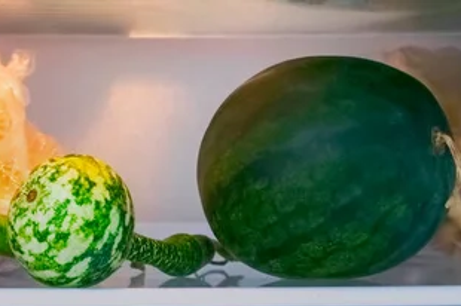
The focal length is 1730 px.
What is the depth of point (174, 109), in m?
1.30
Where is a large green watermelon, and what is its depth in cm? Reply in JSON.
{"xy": [326, 170], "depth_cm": 100.8}
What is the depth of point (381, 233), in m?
1.01
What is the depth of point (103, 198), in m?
0.98
